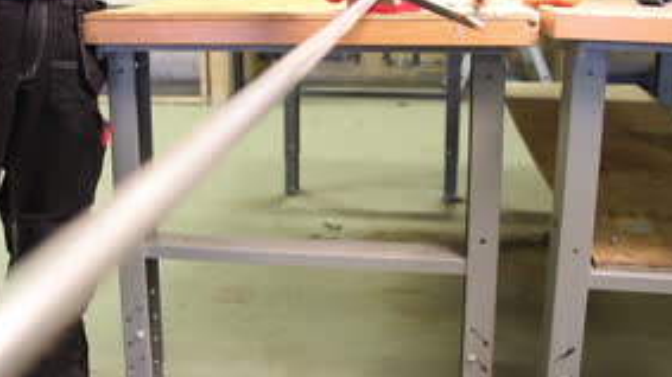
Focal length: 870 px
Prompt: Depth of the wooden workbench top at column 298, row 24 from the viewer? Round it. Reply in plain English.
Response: The wooden workbench top at column 298, row 24 sits 1.6 m from the camera.

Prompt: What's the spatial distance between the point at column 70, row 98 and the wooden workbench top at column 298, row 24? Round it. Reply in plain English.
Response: The distance of the point at column 70, row 98 from the wooden workbench top at column 298, row 24 is about 0.4 m.

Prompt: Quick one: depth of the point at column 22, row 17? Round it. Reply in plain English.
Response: The camera sees the point at column 22, row 17 at a depth of 1.5 m.

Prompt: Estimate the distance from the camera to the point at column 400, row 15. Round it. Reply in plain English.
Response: The point at column 400, row 15 lies at roughly 1.6 m from the camera.

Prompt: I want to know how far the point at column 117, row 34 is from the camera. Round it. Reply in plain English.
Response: The point at column 117, row 34 sits 1.6 m from the camera.

